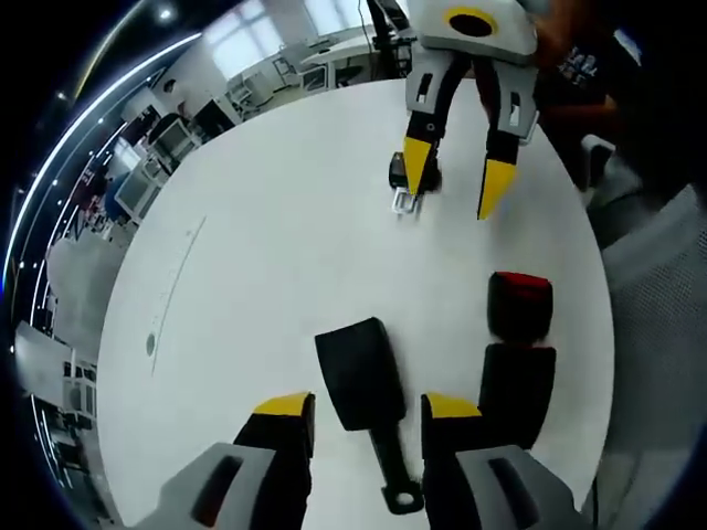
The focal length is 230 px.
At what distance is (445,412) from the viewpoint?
0.265ft

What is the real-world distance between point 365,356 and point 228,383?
0.158 m

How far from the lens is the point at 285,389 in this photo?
181mm

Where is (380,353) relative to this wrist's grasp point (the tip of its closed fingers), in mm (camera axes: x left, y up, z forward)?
(-9, 9, 35)

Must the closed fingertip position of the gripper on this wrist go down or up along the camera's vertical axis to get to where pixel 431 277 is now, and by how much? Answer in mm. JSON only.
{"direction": "up", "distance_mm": 61}

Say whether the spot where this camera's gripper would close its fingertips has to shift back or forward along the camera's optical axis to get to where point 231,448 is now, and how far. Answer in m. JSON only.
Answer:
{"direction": "back", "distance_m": 0.067}

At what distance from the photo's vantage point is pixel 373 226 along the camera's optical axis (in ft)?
0.737

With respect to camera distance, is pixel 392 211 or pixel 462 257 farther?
pixel 392 211

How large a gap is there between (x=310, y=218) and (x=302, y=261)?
55 mm

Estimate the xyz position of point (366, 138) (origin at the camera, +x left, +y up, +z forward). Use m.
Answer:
(-0.005, 0.205, 0.294)

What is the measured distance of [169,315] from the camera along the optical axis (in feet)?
0.855

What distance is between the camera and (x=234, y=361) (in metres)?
0.204

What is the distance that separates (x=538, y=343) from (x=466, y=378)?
0.067m

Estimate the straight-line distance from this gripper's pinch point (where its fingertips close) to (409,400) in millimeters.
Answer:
59

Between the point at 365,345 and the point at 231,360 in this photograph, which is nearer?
the point at 365,345

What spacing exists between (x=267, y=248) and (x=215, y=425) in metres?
0.211

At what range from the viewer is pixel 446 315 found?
17.4cm

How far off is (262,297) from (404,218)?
6.47 inches

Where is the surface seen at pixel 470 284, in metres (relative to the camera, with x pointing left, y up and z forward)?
(-0.088, -0.003, 0.178)

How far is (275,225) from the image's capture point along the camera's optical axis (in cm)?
26.2

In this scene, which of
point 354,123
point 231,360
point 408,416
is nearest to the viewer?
point 408,416

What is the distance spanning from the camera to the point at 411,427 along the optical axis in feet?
0.479

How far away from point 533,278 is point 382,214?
0.152m

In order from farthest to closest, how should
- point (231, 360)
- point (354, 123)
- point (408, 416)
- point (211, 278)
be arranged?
1. point (354, 123)
2. point (211, 278)
3. point (231, 360)
4. point (408, 416)

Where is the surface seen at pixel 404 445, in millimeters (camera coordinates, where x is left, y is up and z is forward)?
(-32, -123, 141)

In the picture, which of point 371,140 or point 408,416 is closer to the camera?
point 408,416

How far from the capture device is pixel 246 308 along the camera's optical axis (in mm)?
225
